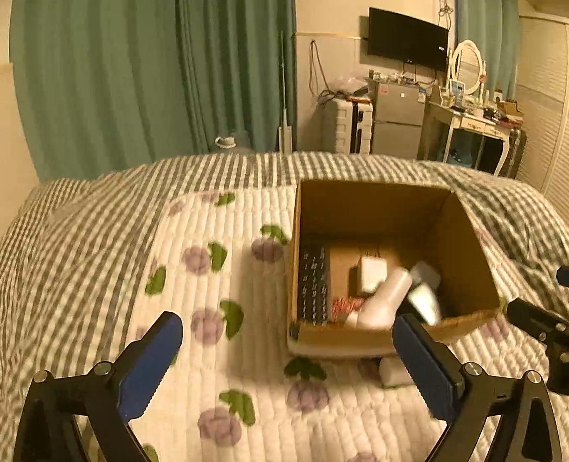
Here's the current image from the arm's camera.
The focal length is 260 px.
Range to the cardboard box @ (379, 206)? 329 millimeters from the camera.
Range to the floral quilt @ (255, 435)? 185 millimeters from the camera.
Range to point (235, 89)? 1854 millimeters from the camera.
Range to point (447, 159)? 1703 millimeters from the camera.
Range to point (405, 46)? 1481 millimeters from the camera.
